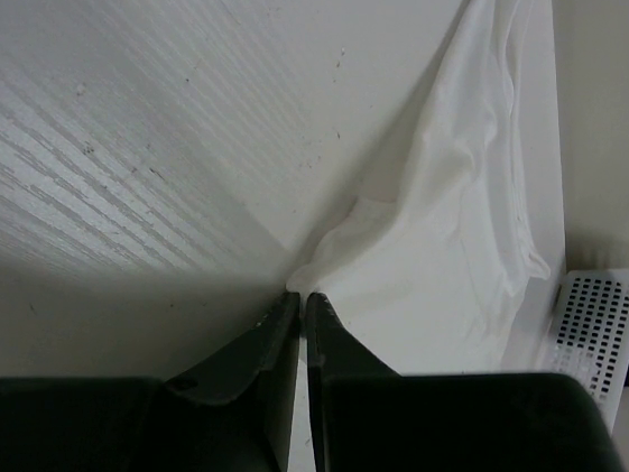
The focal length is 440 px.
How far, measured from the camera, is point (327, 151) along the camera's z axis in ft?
0.507

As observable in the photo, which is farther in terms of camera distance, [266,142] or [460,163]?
[460,163]

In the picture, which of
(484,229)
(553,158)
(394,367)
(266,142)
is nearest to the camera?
(266,142)

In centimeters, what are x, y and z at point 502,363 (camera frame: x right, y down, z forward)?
(19.8, 13.4, 45.0)

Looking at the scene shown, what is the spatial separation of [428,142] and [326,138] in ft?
0.246

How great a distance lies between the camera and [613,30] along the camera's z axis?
0.368m

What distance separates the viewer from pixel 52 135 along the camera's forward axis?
85 mm

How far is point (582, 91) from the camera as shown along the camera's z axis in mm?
432

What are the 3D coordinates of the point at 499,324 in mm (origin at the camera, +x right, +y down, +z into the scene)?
(167, 80, 390)

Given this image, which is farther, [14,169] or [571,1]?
[571,1]

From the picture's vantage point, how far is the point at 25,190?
83 mm

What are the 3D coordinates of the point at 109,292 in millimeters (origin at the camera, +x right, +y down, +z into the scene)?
(-47, 13, 100)

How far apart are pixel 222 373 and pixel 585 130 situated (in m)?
0.521

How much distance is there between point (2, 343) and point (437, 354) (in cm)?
25.1

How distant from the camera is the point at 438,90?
0.687 feet

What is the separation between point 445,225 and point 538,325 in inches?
17.15

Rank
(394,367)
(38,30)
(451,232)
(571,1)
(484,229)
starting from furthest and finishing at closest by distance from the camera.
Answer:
(571,1), (484,229), (451,232), (394,367), (38,30)

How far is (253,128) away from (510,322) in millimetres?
374

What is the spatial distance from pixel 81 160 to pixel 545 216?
0.494 metres

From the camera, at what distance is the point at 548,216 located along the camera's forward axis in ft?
1.636

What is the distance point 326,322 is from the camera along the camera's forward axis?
0.363ft

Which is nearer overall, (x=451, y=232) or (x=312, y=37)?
(x=312, y=37)

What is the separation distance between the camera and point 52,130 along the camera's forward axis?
0.085 metres
